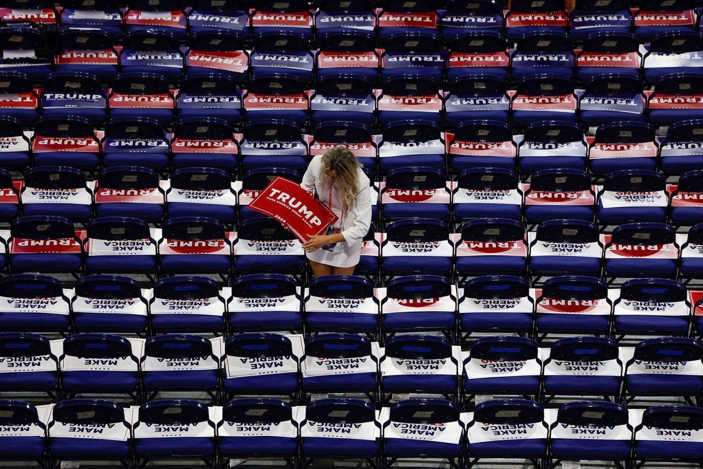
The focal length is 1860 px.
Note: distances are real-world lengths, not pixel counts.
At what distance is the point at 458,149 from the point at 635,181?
5.54 ft

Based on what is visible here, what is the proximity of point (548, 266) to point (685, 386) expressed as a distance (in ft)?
6.11

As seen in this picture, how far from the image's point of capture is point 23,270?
48.5 feet

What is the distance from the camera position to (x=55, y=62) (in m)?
18.1

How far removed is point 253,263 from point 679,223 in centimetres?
362

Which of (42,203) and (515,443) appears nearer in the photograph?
(515,443)

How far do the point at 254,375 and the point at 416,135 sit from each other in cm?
381

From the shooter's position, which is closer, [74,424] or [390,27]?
[74,424]

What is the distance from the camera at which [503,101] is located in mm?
17125

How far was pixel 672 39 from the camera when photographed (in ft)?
58.8

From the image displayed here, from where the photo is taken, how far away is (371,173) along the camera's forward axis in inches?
637

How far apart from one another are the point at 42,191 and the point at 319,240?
9.67 ft

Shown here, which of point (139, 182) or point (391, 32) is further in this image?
point (391, 32)

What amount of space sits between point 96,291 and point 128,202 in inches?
67.0

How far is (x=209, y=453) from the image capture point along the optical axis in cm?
1255

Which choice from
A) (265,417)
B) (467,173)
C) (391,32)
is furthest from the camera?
(391,32)

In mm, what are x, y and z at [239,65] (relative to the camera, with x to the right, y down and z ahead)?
(-1085, -1631, 17984)

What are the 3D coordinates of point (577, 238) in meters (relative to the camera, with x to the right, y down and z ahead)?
(1.77, 0.03, 14.59)

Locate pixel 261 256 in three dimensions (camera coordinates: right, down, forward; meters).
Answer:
(-0.71, 0.17, 14.69)

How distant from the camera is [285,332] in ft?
49.1

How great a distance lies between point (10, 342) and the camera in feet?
42.7

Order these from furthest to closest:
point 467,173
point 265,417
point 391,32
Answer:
point 391,32 > point 467,173 > point 265,417

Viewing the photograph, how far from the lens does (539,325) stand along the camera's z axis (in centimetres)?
1388
